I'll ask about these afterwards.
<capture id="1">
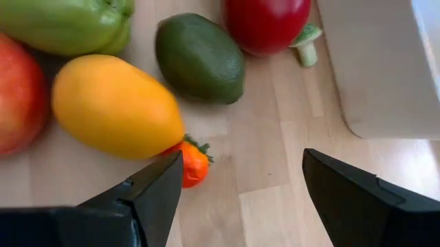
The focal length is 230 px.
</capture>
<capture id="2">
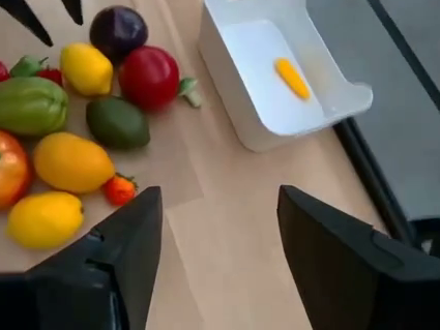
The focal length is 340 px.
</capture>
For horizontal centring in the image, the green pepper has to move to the right.
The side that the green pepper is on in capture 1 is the left.
